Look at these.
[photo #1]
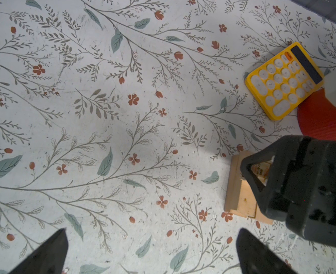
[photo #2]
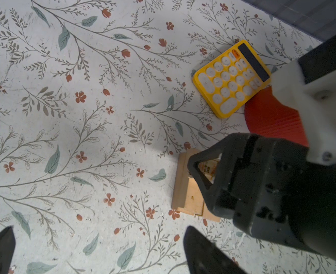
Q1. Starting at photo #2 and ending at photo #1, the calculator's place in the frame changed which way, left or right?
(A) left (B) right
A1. (B) right

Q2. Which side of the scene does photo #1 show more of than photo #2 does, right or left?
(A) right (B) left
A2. (B) left

